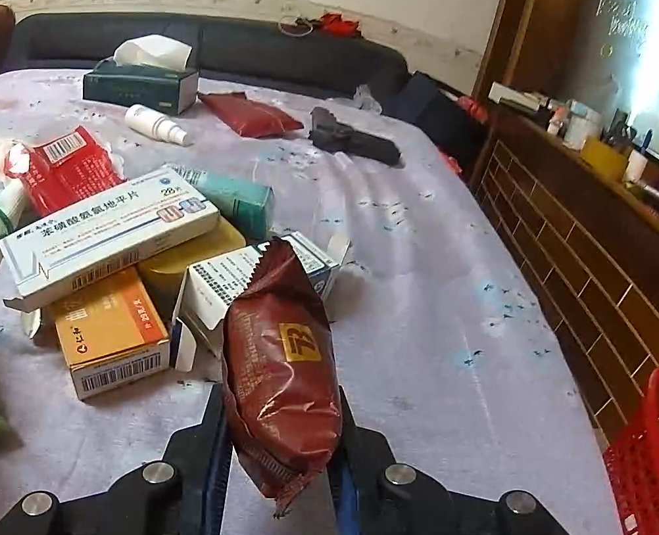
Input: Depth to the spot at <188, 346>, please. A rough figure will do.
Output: About 0.16 metres from the camera.
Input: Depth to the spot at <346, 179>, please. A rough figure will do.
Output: About 0.41 metres from the camera.
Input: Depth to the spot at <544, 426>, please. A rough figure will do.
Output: About 0.20 metres from the camera.
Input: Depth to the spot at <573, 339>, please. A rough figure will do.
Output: About 0.68 metres from the camera.
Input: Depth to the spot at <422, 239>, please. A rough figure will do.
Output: About 0.35 metres from the camera.
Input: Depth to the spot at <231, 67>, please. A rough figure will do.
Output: About 1.39 metres from the camera.
